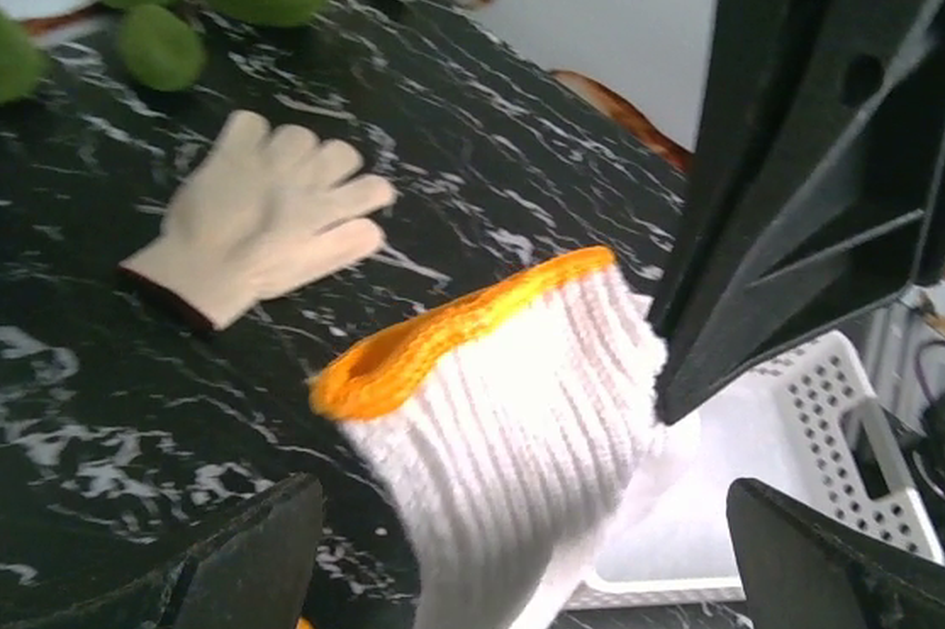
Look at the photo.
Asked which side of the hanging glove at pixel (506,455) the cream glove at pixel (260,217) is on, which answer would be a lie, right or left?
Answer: right
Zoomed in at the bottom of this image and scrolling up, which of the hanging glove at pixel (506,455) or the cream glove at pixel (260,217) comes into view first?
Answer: the hanging glove
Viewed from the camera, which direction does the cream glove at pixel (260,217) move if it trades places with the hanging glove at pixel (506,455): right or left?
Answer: right
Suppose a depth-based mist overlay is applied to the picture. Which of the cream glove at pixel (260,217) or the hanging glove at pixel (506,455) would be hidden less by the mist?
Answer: the hanging glove
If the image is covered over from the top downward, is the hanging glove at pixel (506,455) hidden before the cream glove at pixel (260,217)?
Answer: no
